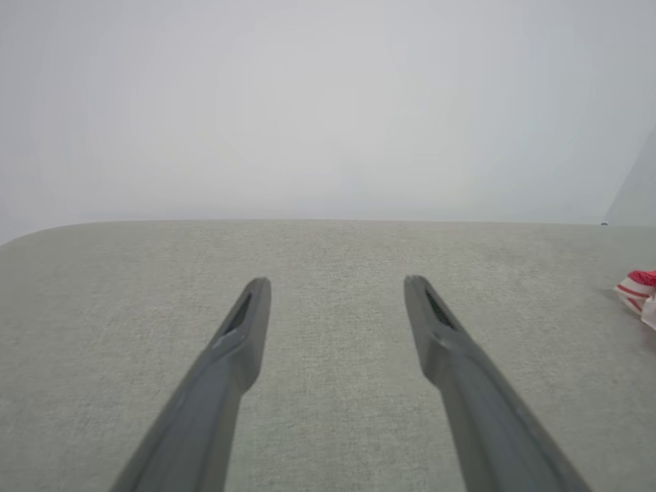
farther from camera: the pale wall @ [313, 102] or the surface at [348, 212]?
surface at [348, 212]

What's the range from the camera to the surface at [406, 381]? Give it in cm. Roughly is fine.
23

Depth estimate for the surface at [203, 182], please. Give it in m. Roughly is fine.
0.54

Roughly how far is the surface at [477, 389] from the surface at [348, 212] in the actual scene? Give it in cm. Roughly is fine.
55

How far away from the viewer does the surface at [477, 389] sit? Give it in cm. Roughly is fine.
6

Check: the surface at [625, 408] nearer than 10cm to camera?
No

